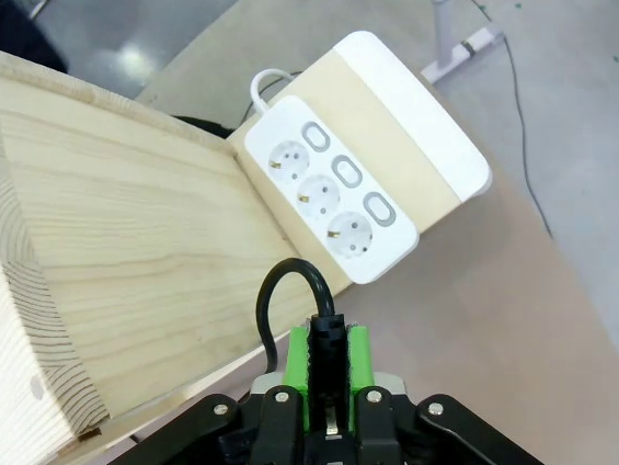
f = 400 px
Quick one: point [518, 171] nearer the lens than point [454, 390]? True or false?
False.
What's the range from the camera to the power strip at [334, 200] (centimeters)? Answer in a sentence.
That's 32.9 cm.
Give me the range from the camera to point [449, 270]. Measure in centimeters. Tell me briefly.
Somewhere near 38.3 cm.
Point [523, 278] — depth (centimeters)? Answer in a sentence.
That's 35.8 cm.
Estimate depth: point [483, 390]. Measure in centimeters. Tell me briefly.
Looks like 36.5 cm.
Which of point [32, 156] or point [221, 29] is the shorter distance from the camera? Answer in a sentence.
That's point [32, 156].
